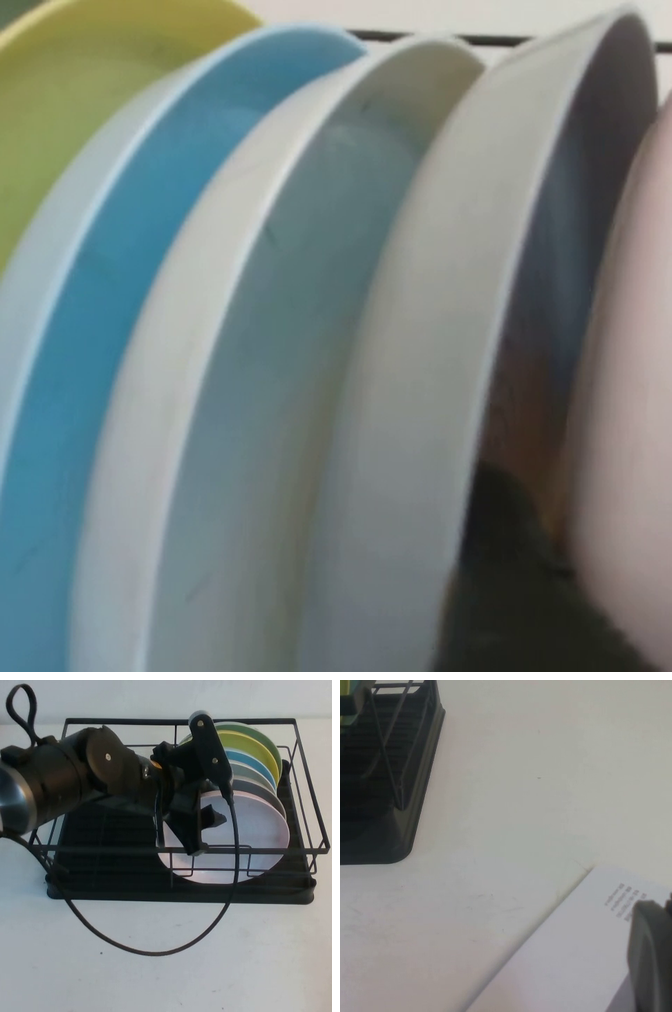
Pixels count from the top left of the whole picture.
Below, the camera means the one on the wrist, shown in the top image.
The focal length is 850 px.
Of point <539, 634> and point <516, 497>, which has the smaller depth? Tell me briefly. Between point <539, 634> and point <516, 497>, the one closer to the camera is point <539, 634>.
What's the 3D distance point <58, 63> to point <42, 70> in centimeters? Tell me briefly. Point <58, 63> and point <42, 70> sit about 0.4 cm from each other.
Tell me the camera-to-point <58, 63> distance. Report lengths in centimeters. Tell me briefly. Along the camera's viewing axis, point <58, 63> is 16.0 cm out.
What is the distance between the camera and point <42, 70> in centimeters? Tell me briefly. The distance from the camera to point <42, 70> is 15.8 cm.
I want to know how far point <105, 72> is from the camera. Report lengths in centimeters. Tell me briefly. Relative to the camera, point <105, 72> sits at a depth of 17.0 cm.
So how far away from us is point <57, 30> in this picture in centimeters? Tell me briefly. The depth of point <57, 30> is 15.7 cm.
